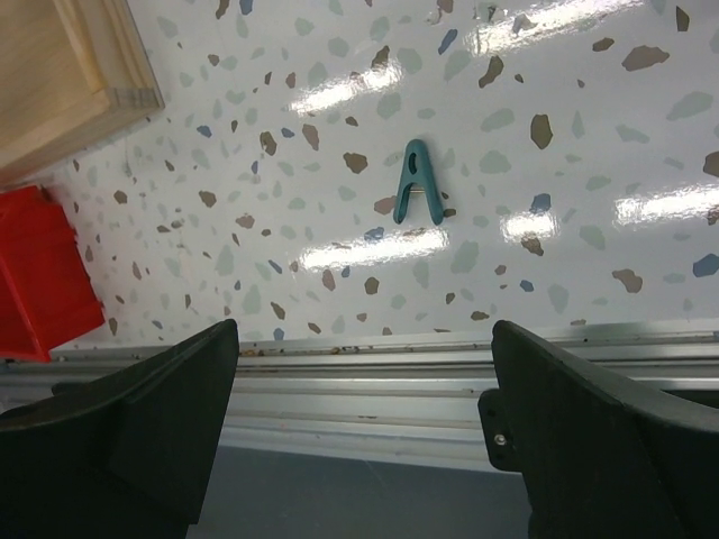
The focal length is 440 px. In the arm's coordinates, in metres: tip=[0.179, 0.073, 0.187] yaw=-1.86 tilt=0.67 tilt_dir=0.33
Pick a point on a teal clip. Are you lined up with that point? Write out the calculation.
Teal clip: at (418, 176)
Where the gripper would land if it went straight down: (477, 221)
Error right in the picture: about -0.038 m
Error up in the picture: about 0.030 m
Picture right, in the arm's axes = (cos(yaw), sin(yaw)) = (cos(-1.86), sin(-1.86)) = (-0.285, -0.958)
Picture up, in the arm's axes = (-sin(yaw), cos(yaw)) = (0.958, -0.285)
Move = error right * picture right + error up * picture up = -0.038 * (-0.285, -0.958) + 0.030 * (0.958, -0.285) = (0.040, 0.028) m
New position = tip + move = (0.179, 0.073) + (0.040, 0.028) = (0.219, 0.101) m
Length of the move = sqrt(0.040^2 + 0.028^2) = 0.049 m
Lined up (within 0.02 m)? 0.049 >= 0.02, so no
